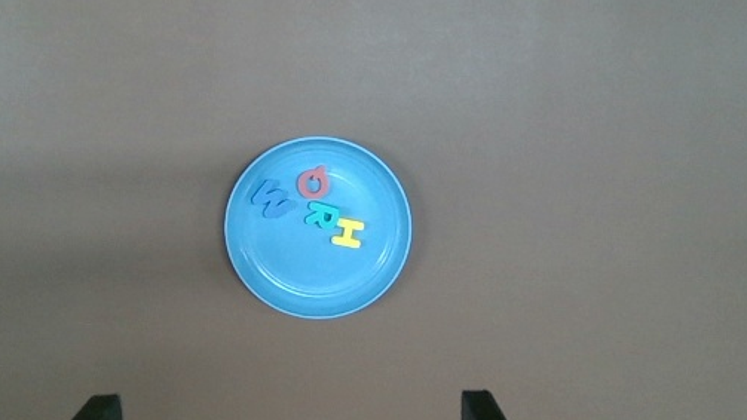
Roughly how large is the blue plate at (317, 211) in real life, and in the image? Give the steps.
Real span ≈ 19.6 cm
Opposite edges: (224, 227), (410, 227)
Span in pixels = 410 − 224 = 186 px
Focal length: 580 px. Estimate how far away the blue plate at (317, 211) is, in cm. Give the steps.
Depth = focal length × real span / span in pixels = 580 × 19.6 / 186 = 61.1 cm
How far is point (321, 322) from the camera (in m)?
0.65
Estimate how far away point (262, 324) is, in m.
0.64
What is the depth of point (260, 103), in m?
0.61
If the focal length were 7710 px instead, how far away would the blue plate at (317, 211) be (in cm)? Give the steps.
Depth = focal length × real span / span in pixels = 7710 × 19.6 / 186 = 812.5 cm
